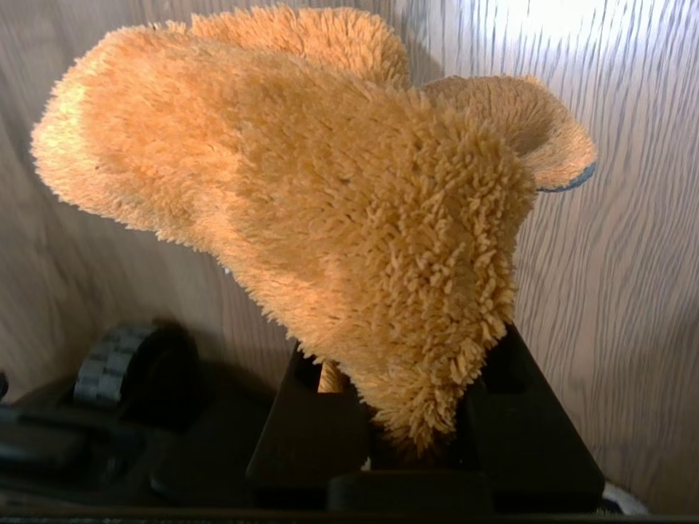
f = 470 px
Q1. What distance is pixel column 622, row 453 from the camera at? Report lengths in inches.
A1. Approximately 20.6 inches

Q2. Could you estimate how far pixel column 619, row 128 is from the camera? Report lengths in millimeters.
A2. Approximately 372 millimeters

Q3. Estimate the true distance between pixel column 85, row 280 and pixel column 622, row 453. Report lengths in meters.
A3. Approximately 0.657 meters

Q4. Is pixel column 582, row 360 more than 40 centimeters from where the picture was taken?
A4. Yes

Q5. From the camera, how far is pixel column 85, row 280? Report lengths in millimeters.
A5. Approximately 553 millimeters

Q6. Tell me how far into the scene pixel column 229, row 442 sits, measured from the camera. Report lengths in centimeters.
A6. Approximately 44.0 centimeters

